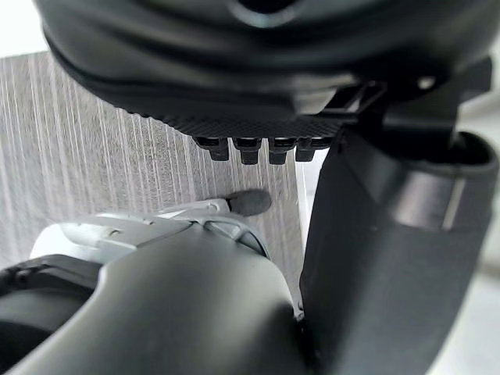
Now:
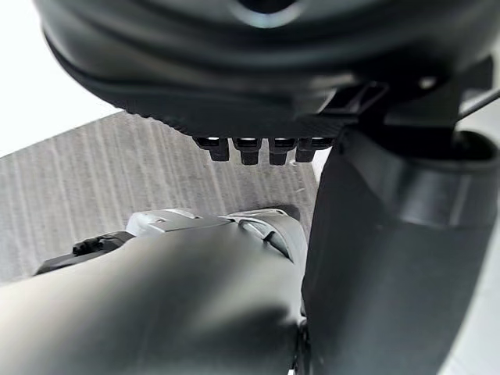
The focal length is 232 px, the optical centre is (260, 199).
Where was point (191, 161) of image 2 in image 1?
[163, 126]
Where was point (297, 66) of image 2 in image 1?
on the gripper
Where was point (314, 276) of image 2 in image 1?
on the gripper
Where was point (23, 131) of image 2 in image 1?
out of view
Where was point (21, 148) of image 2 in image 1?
out of view
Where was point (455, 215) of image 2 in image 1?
on the gripper
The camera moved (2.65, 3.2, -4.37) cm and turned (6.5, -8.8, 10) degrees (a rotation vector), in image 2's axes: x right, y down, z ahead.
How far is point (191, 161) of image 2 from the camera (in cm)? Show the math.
Match in image 1: (163, 126)
Lens distortion: small
With the camera's turn undone = (163, 126) rotated by (-6.5, 8.8, -10) degrees = (196, 170)
Disparity in y = 170 − 161 = 9 px, too small to triangulate
Depth by eye ≈ 65.7 cm
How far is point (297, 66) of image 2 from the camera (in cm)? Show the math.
Match in image 1: it moves with the camera, so can't triangulate
Depth by eye ≈ 4.3 cm
